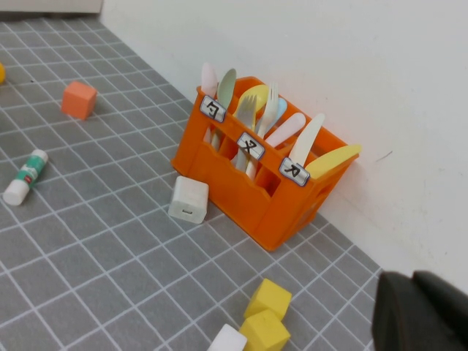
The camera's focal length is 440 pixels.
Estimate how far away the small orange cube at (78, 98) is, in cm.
63.4
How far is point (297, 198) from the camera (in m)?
0.53
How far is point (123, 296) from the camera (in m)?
0.45
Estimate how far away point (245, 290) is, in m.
0.52
